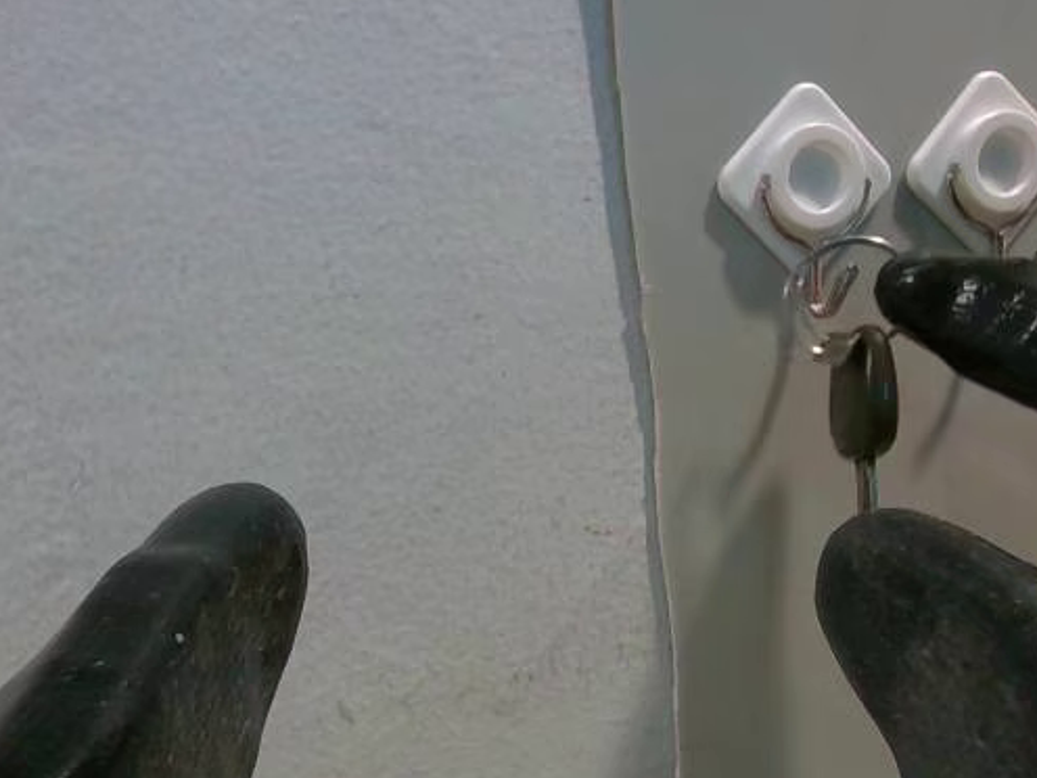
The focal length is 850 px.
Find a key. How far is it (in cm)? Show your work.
Location: (864, 394)
Endpoints: (831, 419), (897, 419)
Apparent size = 897 − 831 = 66 px
Physical size ≈ 1.9 cm
Distance from the camera = focal length × physical size ÷ apparent size = 850 × 1.9 ÷ 66 = 24.5 cm
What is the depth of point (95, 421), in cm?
23.2
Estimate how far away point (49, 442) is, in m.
0.231
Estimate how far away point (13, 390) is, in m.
0.227
